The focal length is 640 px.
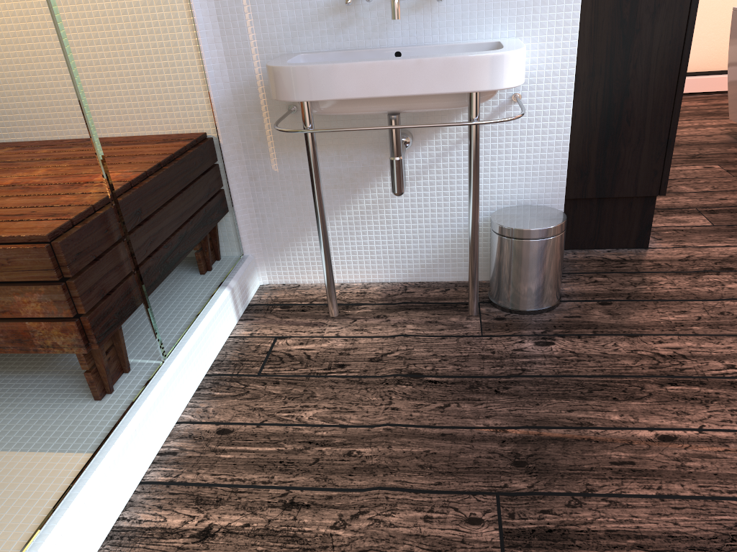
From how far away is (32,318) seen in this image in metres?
1.07

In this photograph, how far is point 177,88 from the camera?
1.67 metres

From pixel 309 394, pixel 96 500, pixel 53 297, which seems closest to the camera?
pixel 53 297

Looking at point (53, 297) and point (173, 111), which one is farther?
point (173, 111)

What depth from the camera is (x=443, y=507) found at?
126 centimetres

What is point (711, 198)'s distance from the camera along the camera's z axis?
2716 mm

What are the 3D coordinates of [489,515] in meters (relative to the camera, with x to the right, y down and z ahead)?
(0.23, 0.41, 1.23)

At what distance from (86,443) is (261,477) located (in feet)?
1.18

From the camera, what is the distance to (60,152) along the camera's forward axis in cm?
116

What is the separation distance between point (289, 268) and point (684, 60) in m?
1.41

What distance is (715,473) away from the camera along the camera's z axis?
4.21 ft

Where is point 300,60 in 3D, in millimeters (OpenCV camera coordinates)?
(-191, -676, 1789)

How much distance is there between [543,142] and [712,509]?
1.11 m

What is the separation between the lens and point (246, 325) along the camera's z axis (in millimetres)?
1983

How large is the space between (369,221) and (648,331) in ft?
2.95

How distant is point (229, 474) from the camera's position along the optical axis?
1386 mm

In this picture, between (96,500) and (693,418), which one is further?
(693,418)

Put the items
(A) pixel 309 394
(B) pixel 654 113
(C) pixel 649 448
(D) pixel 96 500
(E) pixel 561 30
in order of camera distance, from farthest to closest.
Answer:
(B) pixel 654 113 → (E) pixel 561 30 → (A) pixel 309 394 → (C) pixel 649 448 → (D) pixel 96 500

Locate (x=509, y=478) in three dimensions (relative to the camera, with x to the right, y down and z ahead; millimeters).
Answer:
(290, 365, 1316)

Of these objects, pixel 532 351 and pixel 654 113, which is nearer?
pixel 532 351

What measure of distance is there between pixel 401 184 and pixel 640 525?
99 centimetres

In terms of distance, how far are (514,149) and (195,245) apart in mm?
973

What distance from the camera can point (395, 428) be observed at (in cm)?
148
